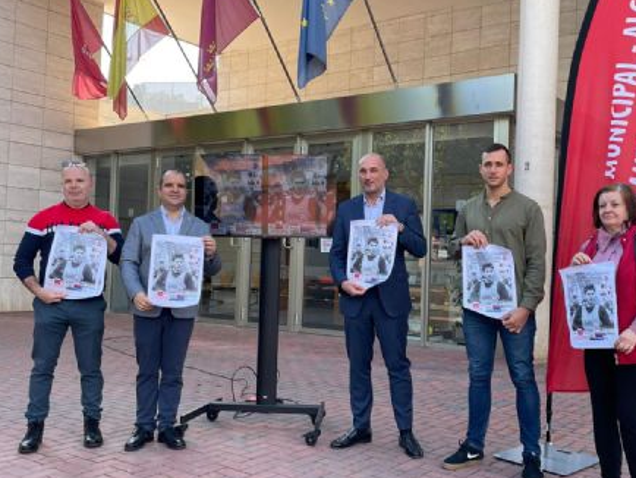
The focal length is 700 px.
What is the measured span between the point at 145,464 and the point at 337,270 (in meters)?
1.78

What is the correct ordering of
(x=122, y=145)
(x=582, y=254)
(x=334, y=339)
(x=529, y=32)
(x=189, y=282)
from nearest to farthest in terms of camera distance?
(x=582, y=254), (x=189, y=282), (x=529, y=32), (x=334, y=339), (x=122, y=145)

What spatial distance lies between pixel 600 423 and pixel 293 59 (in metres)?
14.4

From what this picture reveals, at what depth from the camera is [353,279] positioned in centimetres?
483

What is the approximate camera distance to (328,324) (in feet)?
38.5

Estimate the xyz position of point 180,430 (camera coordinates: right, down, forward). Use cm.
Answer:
(-94, 132, 494)

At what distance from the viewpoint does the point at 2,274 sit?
1484cm

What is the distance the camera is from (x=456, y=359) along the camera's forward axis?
9251 mm

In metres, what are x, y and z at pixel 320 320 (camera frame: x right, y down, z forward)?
(0.04, 1.36, 11.83)

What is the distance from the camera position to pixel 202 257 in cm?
495

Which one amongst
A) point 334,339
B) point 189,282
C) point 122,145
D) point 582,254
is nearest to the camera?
point 582,254

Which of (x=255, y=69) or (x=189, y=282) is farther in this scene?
(x=255, y=69)

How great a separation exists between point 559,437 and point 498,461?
94 cm

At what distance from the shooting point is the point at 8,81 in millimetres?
14735

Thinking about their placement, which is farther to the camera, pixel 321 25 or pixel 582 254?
pixel 321 25

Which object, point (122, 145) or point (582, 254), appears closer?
point (582, 254)

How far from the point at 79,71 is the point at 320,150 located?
5.49 m

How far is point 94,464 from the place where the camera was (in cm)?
452

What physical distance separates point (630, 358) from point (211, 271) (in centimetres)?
287

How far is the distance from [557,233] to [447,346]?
6.02 meters

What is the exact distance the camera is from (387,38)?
15.3 meters

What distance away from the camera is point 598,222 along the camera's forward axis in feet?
12.8

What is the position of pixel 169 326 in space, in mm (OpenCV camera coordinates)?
(-1019, 600, 4920)
